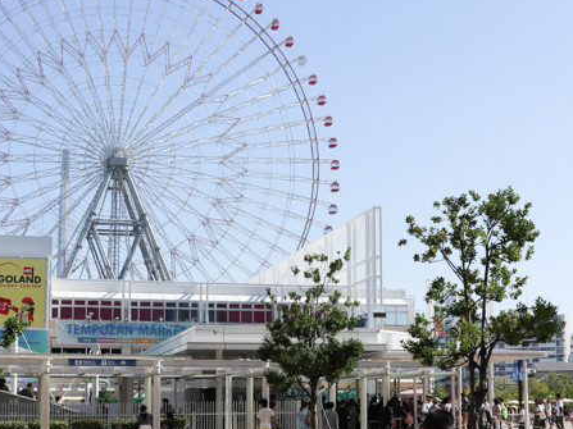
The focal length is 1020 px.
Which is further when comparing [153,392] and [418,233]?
[153,392]

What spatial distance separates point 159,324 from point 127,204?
14268 mm

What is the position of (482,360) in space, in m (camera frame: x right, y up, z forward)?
(3.04, -2.27, 15.52)

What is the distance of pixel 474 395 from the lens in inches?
589

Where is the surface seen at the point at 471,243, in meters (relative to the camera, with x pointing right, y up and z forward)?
(2.95, -0.47, 16.10)

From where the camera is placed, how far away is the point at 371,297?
170 feet

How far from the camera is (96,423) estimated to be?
34491 millimetres

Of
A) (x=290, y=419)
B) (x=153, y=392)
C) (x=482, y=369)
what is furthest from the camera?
(x=290, y=419)

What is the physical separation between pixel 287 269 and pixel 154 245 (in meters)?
23.1

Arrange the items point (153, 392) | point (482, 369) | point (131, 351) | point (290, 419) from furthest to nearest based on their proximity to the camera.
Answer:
1. point (131, 351)
2. point (290, 419)
3. point (153, 392)
4. point (482, 369)

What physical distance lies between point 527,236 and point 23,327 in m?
12.1

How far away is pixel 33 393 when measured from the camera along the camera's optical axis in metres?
48.8

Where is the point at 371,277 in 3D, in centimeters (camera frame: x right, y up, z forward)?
(442, -329, 5263)

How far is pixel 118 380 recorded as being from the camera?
146 ft

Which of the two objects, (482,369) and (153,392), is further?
(153,392)

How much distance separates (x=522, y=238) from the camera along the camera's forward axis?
16.1m

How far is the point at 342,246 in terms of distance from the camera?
195 feet

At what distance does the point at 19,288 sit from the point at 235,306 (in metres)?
26.7

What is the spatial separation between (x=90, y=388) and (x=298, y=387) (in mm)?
22422

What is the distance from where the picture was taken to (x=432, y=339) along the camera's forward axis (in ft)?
51.9

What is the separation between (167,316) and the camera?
248 feet

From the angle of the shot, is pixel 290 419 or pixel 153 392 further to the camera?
pixel 290 419

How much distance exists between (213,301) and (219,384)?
43.6 m
